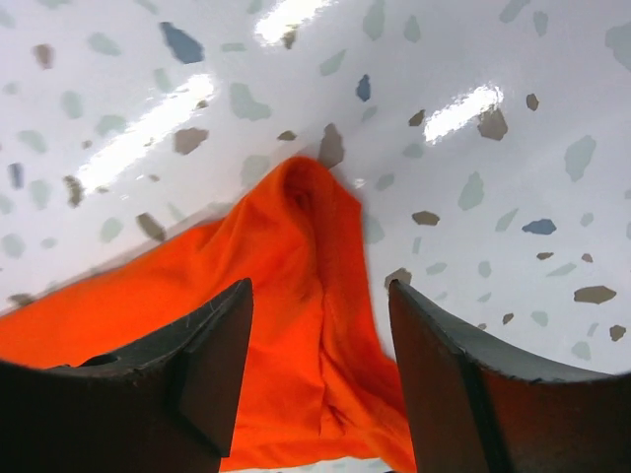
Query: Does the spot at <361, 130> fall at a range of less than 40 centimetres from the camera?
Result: yep
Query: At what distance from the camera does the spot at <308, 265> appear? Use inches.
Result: 8.2 inches
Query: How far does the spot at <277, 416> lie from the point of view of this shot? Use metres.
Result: 0.260 metres
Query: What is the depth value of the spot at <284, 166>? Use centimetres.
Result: 18.6 centimetres
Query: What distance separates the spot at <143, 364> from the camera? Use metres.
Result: 0.070 metres
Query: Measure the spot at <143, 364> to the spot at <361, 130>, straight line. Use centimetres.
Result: 14.5 centimetres
